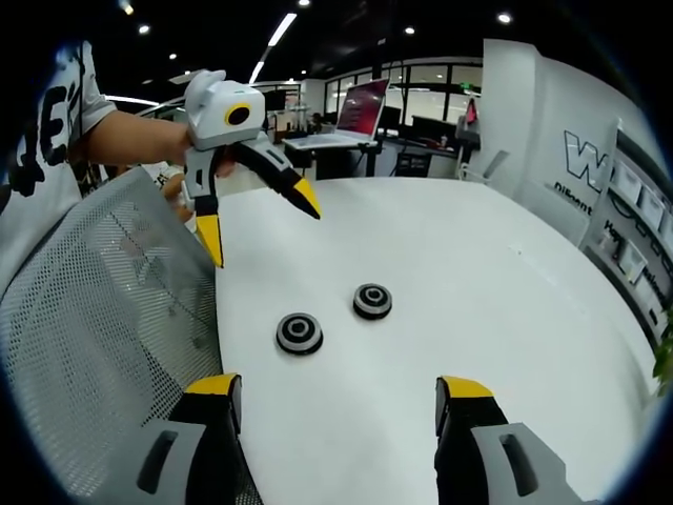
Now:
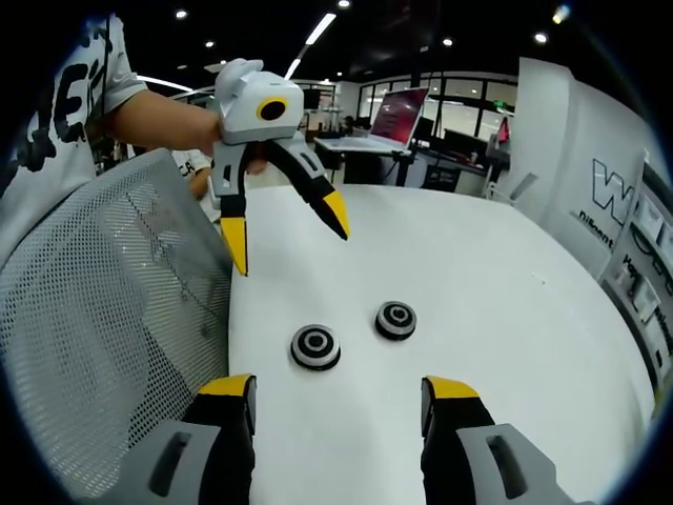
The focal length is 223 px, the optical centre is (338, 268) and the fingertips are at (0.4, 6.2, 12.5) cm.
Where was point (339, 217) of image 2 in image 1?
[309, 199]
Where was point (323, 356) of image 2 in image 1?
[306, 340]
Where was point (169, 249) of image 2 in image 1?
[157, 263]
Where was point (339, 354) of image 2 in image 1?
[321, 337]
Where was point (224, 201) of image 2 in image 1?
[198, 202]
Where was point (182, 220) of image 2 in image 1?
[165, 234]
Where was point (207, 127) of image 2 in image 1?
[177, 139]
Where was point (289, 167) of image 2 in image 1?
[258, 164]
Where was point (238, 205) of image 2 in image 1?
[210, 205]
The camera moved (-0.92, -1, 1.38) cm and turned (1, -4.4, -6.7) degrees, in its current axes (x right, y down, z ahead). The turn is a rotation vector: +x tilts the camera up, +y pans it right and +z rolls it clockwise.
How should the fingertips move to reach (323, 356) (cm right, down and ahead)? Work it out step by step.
Match in image 1: (306, 340)
Lens distortion: too large to triangulate
Depth ≈ 17.9 cm
Right of the camera ≈ -1.3 cm
Down from the camera ≈ 7.5 cm
From the fingertips = (right, down, depth) - fingertips = (-1.3, 7.5, 17.9) - (0.4, 6.2, 12.5) = (-1.7, 1.3, 5.4) cm
Between the fingers? no
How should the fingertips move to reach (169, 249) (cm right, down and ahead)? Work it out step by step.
Match in image 1: (157, 263)
Lens distortion: too large to triangulate
Depth ≈ 18.7 cm
Right of the camera ≈ -18.0 cm
Down from the camera ≈ -2.0 cm
From the fingertips = (right, down, depth) - fingertips = (-18.0, -2.0, 18.7) - (0.4, 6.2, 12.5) = (-18.4, -8.2, 6.2) cm
Between the fingers? no
